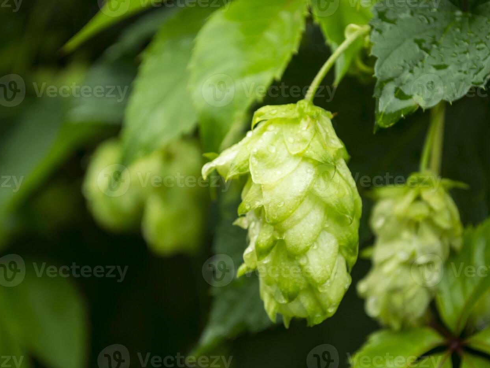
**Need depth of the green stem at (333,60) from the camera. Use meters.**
0.164

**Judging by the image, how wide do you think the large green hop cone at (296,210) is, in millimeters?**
24

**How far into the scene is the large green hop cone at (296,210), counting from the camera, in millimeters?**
150

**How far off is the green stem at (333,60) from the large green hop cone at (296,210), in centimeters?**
3.5

